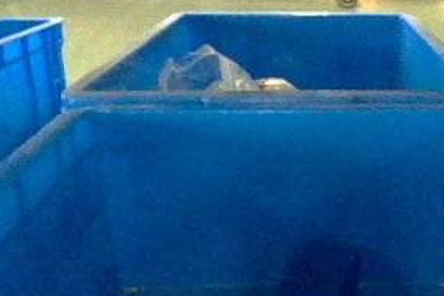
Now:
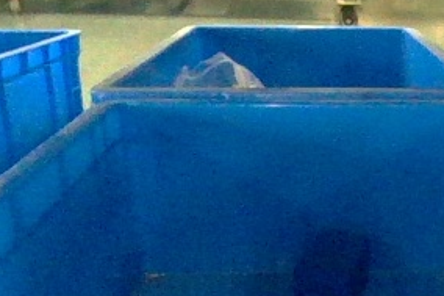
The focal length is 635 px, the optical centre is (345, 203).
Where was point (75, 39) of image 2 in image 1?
[58, 28]
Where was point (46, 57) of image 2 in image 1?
[25, 49]
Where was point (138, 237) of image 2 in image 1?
[114, 250]
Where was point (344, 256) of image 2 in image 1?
[332, 273]
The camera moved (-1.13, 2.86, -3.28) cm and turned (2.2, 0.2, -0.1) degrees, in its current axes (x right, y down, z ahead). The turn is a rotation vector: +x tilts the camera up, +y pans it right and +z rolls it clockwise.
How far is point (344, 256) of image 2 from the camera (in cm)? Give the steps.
In image 1: (332, 273)
Lens distortion: small
With the camera's turn undone = (332, 273) rotated by (-2.2, -0.2, 0.1) degrees = (330, 298)
Disparity in y = 298 − 256 = 42 px
Pixels from centre = 298 − 203 = 95 px
Depth = (focal length × move down − pixels from centre × move ahead) ÷ disparity = (635 × 2.86 − 95 × (-3.28)) ÷ 42 = (1816.1 − (-311.6)) ÷ 42 = 2127.7 ÷ 42 = 50.7 cm
